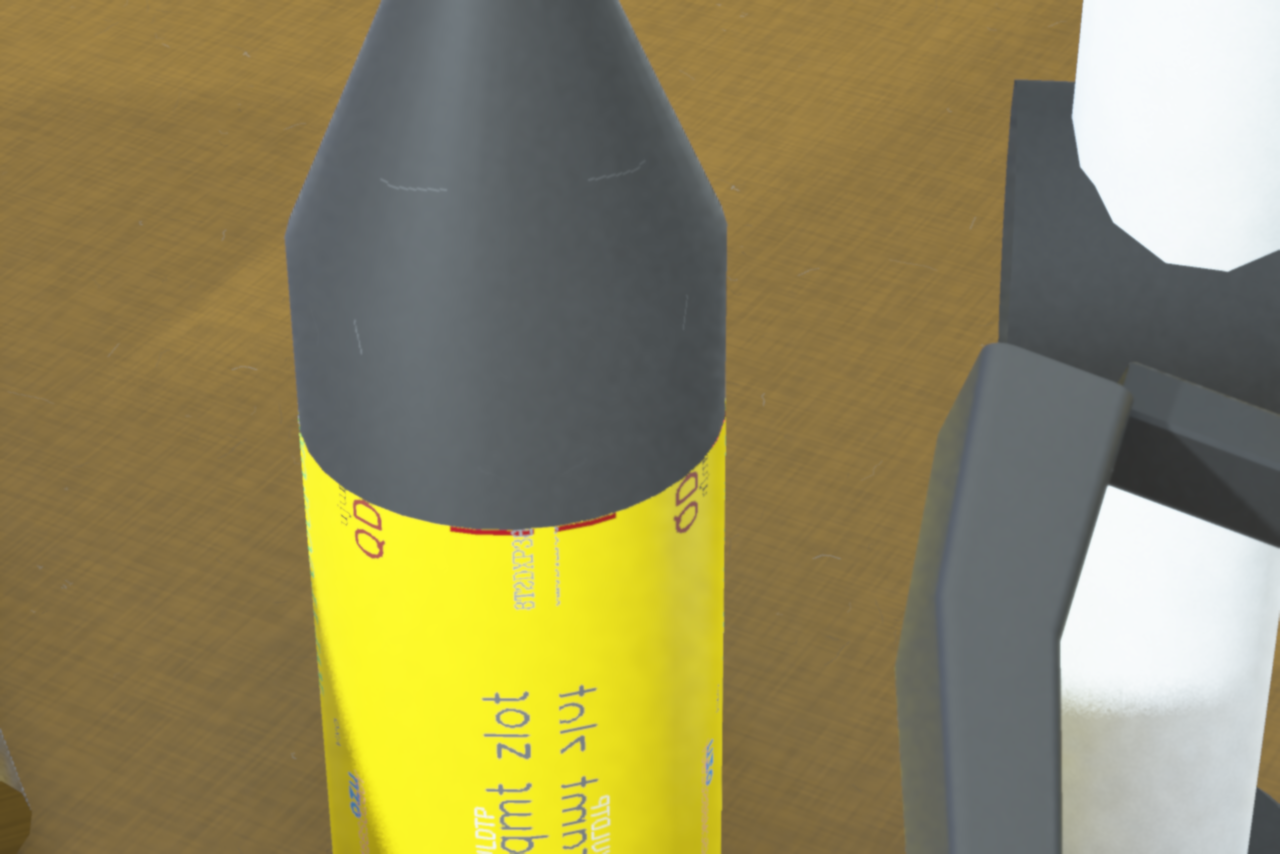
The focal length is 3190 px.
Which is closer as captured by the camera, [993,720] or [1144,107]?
[993,720]

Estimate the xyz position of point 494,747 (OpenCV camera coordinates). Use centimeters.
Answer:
(-2.6, 5.7, 56.3)

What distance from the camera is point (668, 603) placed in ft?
1.837

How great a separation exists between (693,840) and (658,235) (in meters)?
0.132

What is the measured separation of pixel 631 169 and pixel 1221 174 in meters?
0.095

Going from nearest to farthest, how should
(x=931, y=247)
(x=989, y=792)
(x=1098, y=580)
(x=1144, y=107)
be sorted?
(x=989, y=792)
(x=1144, y=107)
(x=1098, y=580)
(x=931, y=247)

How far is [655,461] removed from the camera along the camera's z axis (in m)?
0.540

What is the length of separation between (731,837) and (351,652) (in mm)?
155

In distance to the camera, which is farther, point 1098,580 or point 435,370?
point 1098,580

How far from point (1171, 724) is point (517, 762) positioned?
0.123m

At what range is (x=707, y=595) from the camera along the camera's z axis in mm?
572

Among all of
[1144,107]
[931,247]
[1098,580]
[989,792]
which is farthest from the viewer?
[931,247]

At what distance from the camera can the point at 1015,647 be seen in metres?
0.293

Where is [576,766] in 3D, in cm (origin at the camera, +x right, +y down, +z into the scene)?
(-1.1, 6.0, 56.7)

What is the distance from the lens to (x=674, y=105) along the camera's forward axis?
3.197 feet

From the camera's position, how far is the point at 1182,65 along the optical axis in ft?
1.642

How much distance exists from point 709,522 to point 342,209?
9.0cm

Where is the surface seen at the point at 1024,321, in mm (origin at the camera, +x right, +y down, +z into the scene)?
(65, -18, 537)

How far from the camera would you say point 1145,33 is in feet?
1.643

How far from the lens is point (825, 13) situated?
1.025m

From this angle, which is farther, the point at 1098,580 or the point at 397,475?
the point at 1098,580

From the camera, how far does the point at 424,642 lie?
1.816ft

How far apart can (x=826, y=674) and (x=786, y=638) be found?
0.016 m
